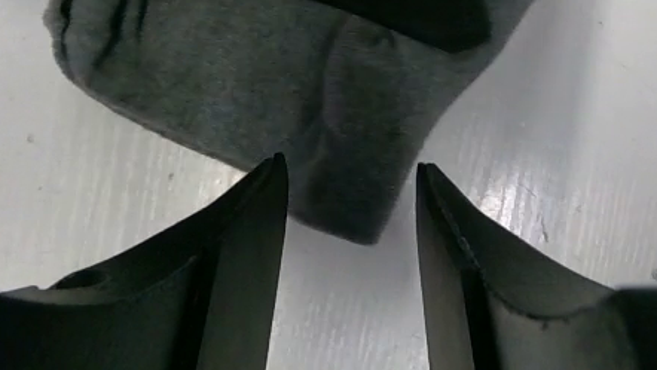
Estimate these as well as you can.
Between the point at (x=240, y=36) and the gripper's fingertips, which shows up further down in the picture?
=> The gripper's fingertips are further down in the picture.
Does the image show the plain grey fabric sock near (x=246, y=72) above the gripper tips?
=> Yes.
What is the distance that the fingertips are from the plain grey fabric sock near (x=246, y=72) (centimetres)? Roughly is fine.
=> That's about 6 centimeters.
